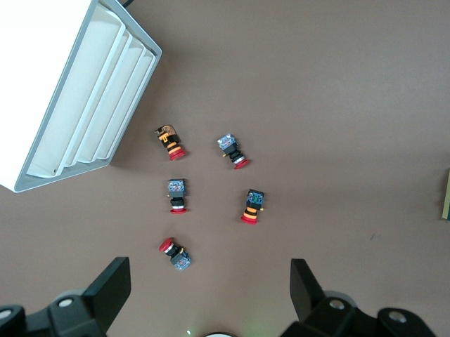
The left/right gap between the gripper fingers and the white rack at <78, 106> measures 203 mm to the left.
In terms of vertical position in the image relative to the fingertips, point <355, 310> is further down.
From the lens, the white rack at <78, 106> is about 387 mm away.
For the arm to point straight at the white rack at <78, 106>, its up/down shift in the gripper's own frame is 136 mm up.
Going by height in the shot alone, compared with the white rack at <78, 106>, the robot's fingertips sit lower.
